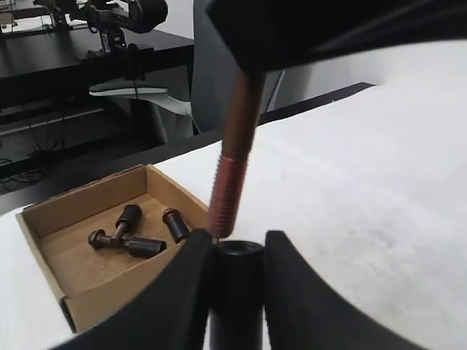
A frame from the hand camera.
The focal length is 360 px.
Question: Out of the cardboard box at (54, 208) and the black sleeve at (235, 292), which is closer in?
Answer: the black sleeve

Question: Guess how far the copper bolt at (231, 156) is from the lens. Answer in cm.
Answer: about 10.4 centimeters

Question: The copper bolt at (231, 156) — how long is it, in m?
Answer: about 0.049 meters

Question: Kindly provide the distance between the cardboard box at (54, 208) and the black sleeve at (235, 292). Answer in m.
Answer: about 0.360 meters

